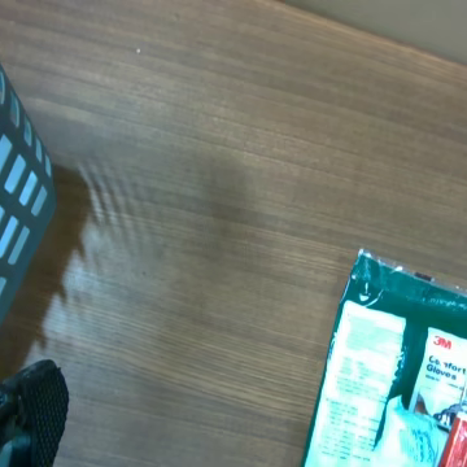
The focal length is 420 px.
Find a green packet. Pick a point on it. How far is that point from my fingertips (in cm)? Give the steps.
Where the fingertips would meet: at (281, 383), depth ≈ 9.5 cm
Green packet: at (417, 326), depth ≈ 34.4 cm
Ahead = object depth - fingertip depth = 34.4 - 9.5 = 24.9 cm
Right of the fingertips ≈ 10.8 cm
Down from the fingertips ≈ 4.1 cm
Distance = √(ahead² + right² + down²) = √(24.9² + 10.8² + 4.1²) = 27.4 cm
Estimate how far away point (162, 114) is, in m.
0.382
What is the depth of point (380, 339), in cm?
33.7
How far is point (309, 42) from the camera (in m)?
0.428
